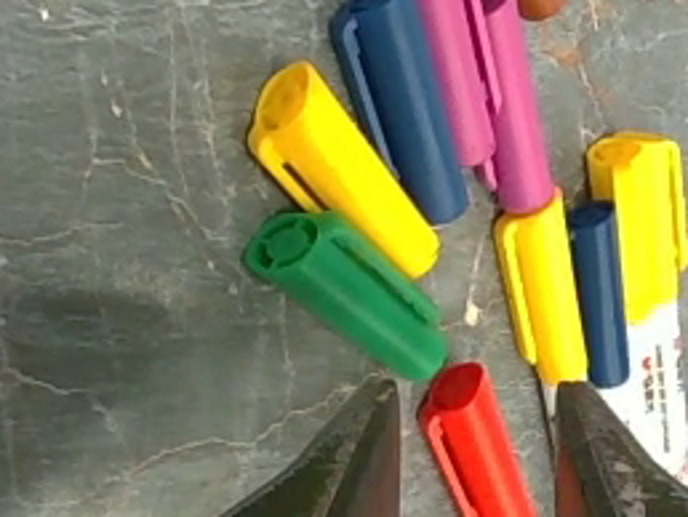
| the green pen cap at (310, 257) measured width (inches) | 0.5 |
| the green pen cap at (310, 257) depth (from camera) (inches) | 6.0 |
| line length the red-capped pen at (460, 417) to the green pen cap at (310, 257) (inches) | 2.0 |
